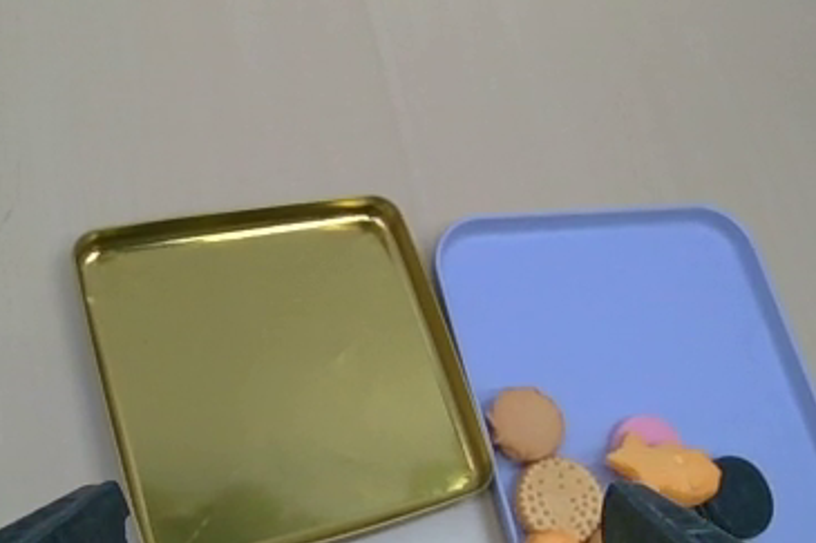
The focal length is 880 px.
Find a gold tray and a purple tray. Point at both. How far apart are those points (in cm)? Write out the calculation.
Gold tray: at (293, 407), depth ≈ 43.0 cm
Purple tray: at (627, 313), depth ≈ 51.2 cm
Offset across the image ≈ 19.3 cm
Depth offset = 51.2 - 43.0 = 8.2 cm
Straight-line distance = √(offset across the image² + depth offset²) = √(19.3² + 8.2²) = 21.0 cm
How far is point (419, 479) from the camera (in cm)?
43.4
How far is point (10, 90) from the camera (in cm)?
45.0
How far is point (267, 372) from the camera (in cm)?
43.2
